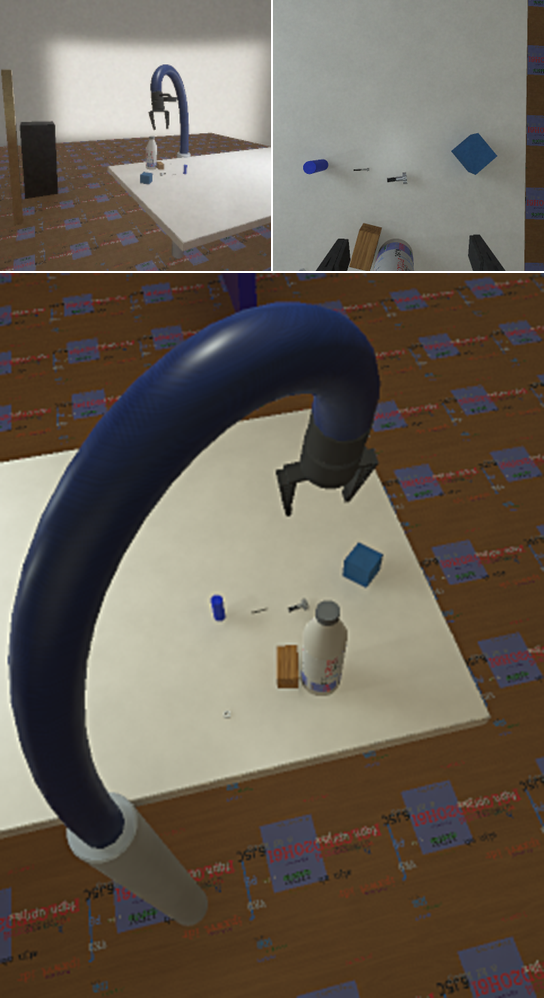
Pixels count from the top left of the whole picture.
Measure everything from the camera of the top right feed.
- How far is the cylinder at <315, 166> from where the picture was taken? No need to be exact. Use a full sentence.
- The depth at the cylinder at <315, 166> is 33 cm.
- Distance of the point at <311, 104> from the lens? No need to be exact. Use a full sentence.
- The depth at the point at <311, 104> is 38 cm.
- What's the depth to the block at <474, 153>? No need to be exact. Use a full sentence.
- Along the camera's viewing axis, the block at <474, 153> is 33 cm out.
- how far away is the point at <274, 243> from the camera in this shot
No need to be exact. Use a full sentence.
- The point at <274, 243> has a depth from the camera of 37 cm.
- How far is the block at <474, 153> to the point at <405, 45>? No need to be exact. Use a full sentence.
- Taking depth into account, the block at <474, 153> and the point at <405, 45> are 22 cm apart.
